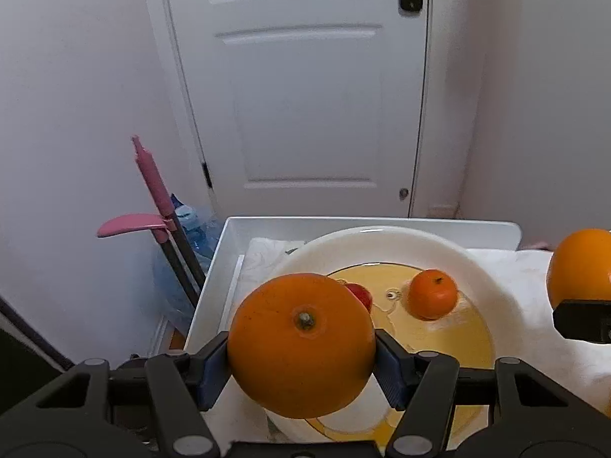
Side to side, the width of the big orange is about 2 inches.
The camera is separated from the plate by 11 inches.
